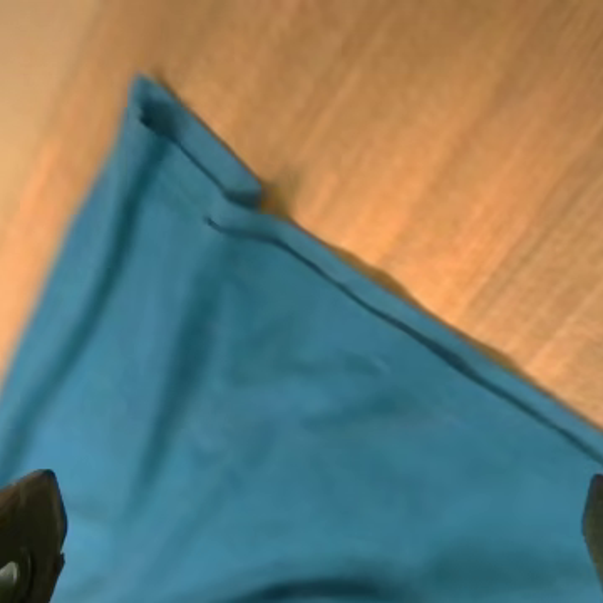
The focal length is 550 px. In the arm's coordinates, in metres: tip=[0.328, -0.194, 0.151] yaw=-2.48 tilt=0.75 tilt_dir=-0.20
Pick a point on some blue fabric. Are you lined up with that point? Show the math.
Blue fabric: pixel (302, 454)
Where the gripper would land if it went straight down: (533, 419)
Error right in the image ≈ -0.121 m
Error up in the image ≈ -0.026 m
Image right, in the arm's axes = (cos(yaw), sin(yaw)) = (cos(-2.48), sin(-2.48)) = (-0.789, -0.614)
Image up, in the arm's axes = (-sin(yaw), cos(yaw)) = (0.614, -0.789)
Move = error right × image right + error up × image up = -0.121 × (-0.789, -0.614) + (-0.026) × (0.614, -0.789) = (0.080, 0.095) m
New position = tip + move = (0.328, -0.194) + (0.080, 0.095) = (0.408, -0.099) m
Distance to move = √(0.080² + 0.095²) = 0.124 m
Lined up (within 0.02 m)? 0.124 ≥ 0.02, so no
